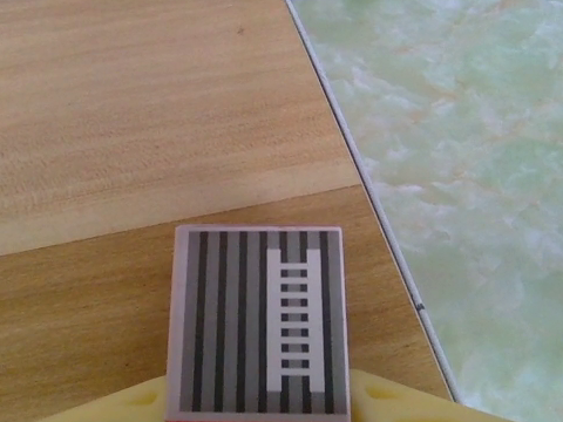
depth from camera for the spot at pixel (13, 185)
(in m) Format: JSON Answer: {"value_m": 0.123}
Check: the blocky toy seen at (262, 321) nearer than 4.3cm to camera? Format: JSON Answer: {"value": false}
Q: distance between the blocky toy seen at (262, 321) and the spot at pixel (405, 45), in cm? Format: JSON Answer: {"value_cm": 38.6}
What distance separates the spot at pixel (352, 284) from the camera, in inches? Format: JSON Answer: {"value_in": 4.6}
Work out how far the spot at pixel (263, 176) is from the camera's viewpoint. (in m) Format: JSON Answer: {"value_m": 0.131}
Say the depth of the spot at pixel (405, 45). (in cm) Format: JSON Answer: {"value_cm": 40.1}
